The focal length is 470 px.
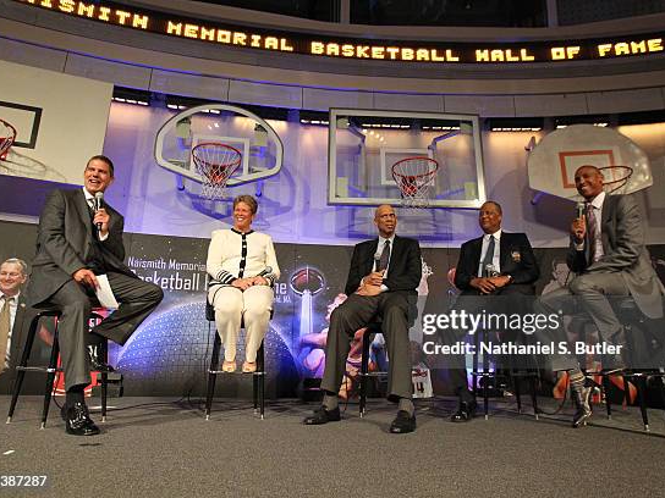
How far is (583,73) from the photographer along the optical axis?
576cm

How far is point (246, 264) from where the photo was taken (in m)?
3.16

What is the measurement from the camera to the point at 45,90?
465 centimetres

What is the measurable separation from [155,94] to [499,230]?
4.19 meters

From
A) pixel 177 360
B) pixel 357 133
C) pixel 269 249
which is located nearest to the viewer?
pixel 269 249

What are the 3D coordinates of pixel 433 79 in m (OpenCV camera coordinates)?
(1.27, -2.12, 5.82)

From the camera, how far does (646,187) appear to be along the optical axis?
497 centimetres

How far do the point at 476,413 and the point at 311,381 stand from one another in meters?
1.52

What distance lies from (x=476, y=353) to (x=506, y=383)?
1.33 meters

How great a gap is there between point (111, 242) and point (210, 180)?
2.32m

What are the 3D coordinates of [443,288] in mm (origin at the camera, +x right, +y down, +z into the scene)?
(1134, 406, 4749)

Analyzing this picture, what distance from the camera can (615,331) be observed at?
2542mm

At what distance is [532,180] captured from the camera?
5124 millimetres

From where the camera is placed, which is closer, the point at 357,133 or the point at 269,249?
the point at 269,249

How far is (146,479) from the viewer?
1.33m

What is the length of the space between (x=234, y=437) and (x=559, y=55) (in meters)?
5.97

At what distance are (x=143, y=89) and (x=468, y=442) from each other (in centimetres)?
505

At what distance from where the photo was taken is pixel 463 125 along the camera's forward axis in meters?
5.39

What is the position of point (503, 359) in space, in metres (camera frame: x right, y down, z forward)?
(1.15, 0.74, 3.11)

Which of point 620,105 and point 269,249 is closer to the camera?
point 269,249

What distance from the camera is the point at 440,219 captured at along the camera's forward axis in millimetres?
5524

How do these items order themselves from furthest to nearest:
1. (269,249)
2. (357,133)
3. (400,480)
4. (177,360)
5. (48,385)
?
(357,133)
(177,360)
(269,249)
(48,385)
(400,480)

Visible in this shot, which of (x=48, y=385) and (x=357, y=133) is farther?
(x=357, y=133)
